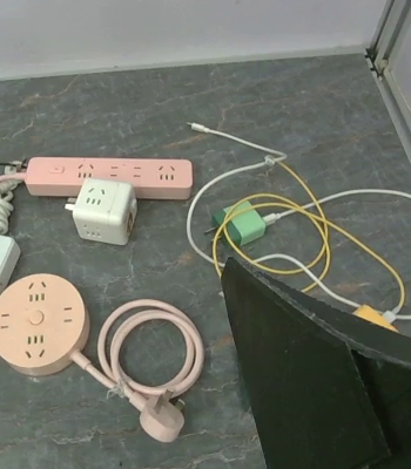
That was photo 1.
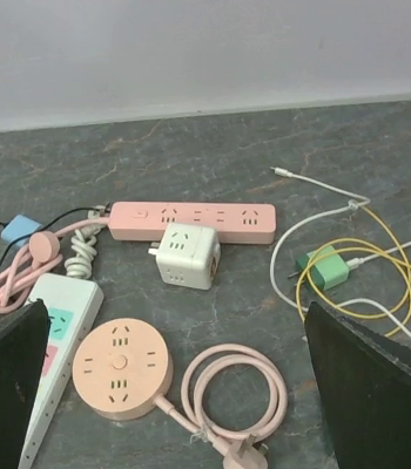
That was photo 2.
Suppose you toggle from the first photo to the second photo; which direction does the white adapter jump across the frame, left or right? Right.
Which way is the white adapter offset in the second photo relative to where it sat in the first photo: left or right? Right.
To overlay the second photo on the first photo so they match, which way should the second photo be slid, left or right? Left.
